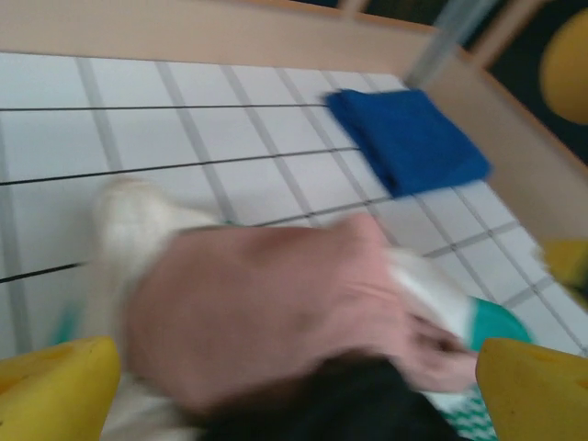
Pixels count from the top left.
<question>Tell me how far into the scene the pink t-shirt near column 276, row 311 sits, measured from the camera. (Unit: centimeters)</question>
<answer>approx. 18.2 cm</answer>
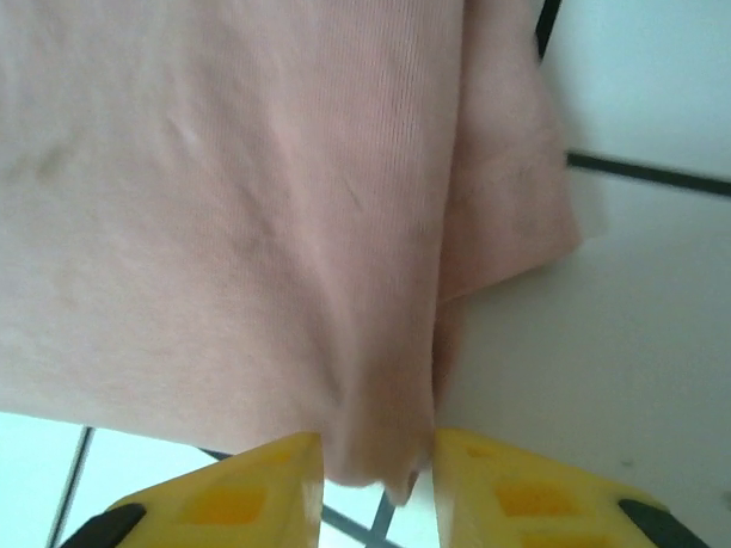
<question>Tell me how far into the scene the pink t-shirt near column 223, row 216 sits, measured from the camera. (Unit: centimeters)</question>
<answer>approx. 13.3 cm</answer>
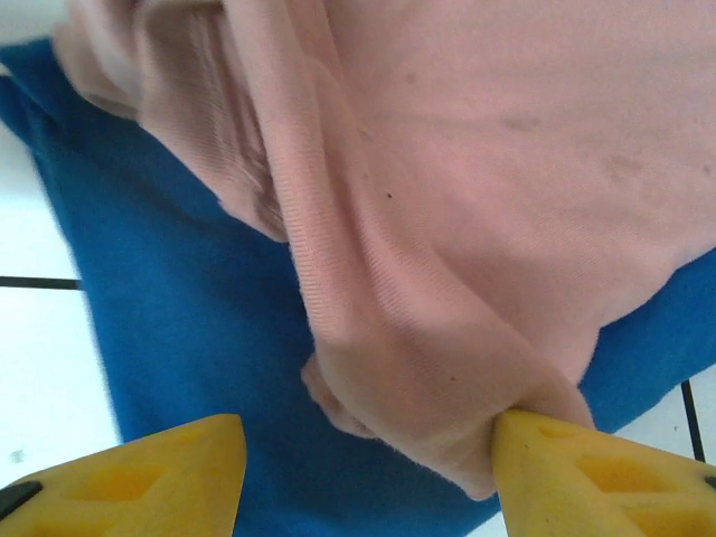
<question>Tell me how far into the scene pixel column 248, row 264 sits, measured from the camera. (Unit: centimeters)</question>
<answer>approx. 14.5 cm</answer>
